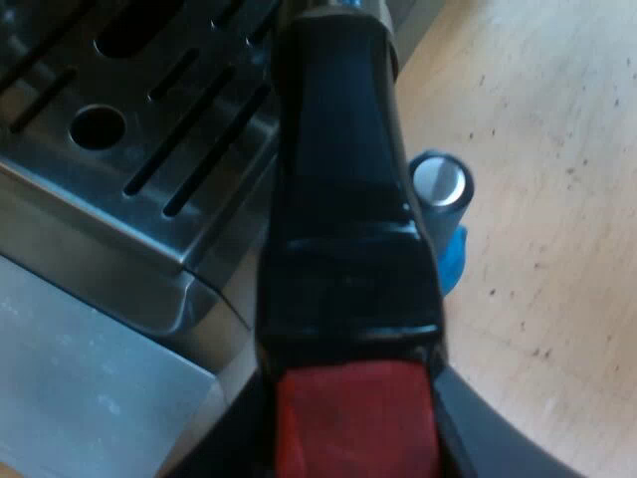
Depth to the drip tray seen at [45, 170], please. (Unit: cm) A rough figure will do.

20 centimeters

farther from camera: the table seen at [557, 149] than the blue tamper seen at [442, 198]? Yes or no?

yes

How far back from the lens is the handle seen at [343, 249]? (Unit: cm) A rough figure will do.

9 centimeters

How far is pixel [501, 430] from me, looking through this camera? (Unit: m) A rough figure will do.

0.08 meters

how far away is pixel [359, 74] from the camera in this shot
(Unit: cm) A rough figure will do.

11 centimeters

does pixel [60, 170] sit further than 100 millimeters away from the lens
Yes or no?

yes

